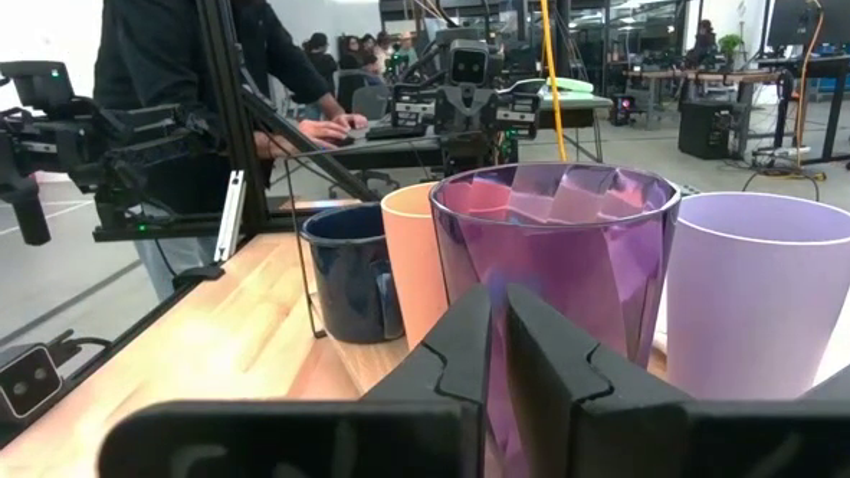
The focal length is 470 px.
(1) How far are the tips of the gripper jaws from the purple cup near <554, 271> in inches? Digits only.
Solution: 1.1
